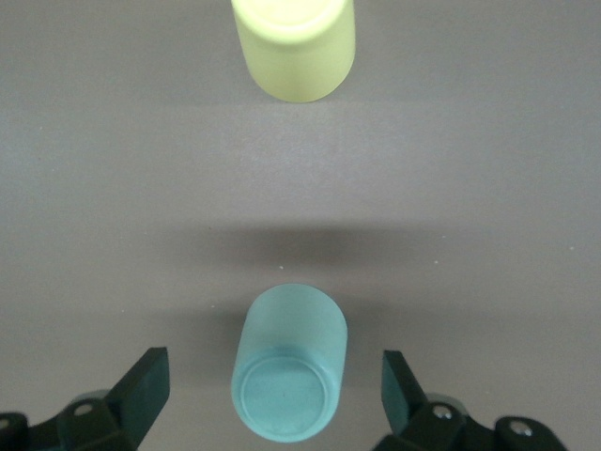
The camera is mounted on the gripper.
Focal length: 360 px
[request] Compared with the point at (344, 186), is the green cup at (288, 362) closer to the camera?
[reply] Yes.
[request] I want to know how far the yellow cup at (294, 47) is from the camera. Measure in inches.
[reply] Somewhere near 6.8 in.
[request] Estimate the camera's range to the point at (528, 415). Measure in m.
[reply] Approximately 0.264 m.
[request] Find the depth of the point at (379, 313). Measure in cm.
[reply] 26.0 cm, roughly.
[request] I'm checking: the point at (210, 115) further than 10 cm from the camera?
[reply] Yes.
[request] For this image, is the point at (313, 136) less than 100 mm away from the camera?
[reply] No.
